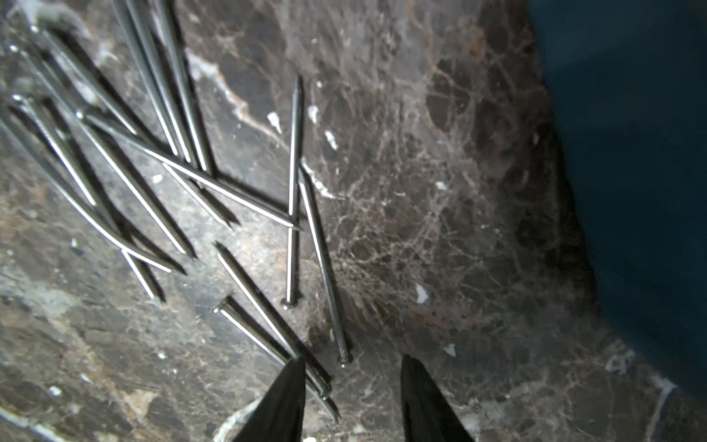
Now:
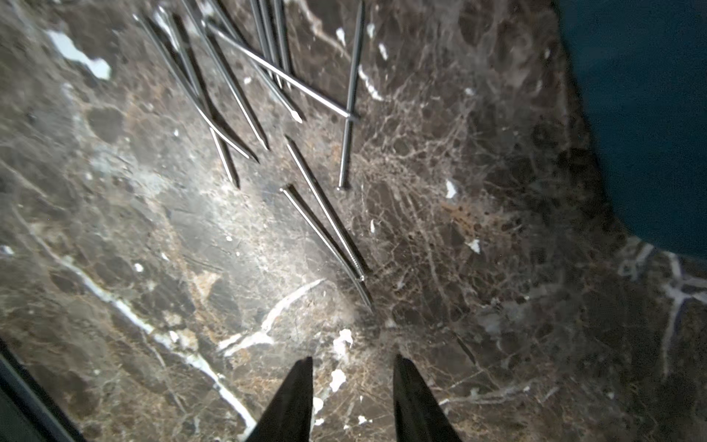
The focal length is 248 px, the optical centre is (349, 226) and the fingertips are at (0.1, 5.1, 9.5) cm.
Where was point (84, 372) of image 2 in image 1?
out of view
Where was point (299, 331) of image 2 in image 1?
out of view
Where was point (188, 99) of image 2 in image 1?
[75, 205]
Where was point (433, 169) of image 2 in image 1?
[401, 274]
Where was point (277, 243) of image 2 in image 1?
[220, 358]
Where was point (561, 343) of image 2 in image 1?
[543, 435]
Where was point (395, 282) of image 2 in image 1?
[362, 390]
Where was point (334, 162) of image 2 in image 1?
[280, 270]
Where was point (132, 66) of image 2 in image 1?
out of view
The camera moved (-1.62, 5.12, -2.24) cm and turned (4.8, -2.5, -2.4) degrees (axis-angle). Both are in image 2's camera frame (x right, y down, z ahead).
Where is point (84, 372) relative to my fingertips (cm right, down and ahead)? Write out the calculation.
Match in image 1: out of view, so can't triangulate
Depth by eye: about 14.5 cm
Right of the camera: about -15.6 cm
Down from the camera: about 8.0 cm
From the fingertips = (right, down, depth) - fingertips = (-15.6, 8.0, 14.5) - (0.1, 5.1, 9.5) = (-15.7, 2.9, 5.0) cm
Is that point where the fingertips would close? no
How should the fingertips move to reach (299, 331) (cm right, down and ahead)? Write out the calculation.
Match in image 1: out of view, so can't triangulate
Depth by eye: about 13.5 cm
Right of the camera: about -2.7 cm
Down from the camera: about 5.3 cm
From the fingertips = (right, down, depth) - fingertips = (-2.7, 5.3, 13.5) - (0.1, 5.1, 9.5) = (-2.8, 0.2, 4.0) cm
Is that point where the fingertips would close? no
